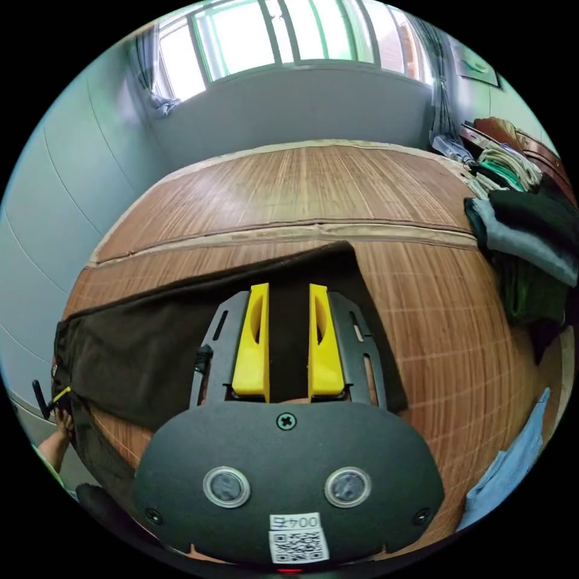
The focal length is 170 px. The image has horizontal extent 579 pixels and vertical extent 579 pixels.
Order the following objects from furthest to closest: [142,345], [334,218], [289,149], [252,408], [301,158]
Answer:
[289,149]
[301,158]
[334,218]
[142,345]
[252,408]

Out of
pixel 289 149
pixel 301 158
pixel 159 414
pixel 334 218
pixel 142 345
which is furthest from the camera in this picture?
pixel 289 149

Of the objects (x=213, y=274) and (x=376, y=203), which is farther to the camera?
(x=376, y=203)

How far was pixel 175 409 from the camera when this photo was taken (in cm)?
17.0

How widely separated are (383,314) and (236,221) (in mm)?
350

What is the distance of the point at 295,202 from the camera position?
363 mm

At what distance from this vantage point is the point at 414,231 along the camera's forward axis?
27.0 cm

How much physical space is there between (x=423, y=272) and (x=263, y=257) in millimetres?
274

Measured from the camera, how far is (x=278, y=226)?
0.323m

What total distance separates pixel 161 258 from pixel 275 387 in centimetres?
38.8

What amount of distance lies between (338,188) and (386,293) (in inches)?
12.32

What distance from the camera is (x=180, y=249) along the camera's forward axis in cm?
34.0

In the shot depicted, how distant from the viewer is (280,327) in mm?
213

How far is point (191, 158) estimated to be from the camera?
1.203 m

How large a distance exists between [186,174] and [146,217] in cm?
46.4

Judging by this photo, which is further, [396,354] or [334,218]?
[334,218]

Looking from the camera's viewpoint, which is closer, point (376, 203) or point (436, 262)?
point (436, 262)

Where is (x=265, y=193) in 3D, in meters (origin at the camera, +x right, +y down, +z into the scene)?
(-0.059, -0.264, 0.412)

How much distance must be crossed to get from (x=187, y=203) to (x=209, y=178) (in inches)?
8.54

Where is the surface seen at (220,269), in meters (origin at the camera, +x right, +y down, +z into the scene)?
(-0.119, -0.040, 0.287)

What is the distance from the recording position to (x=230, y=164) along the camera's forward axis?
657mm

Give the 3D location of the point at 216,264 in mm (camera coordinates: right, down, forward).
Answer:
(-130, -51, 295)

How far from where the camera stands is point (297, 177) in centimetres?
44.4
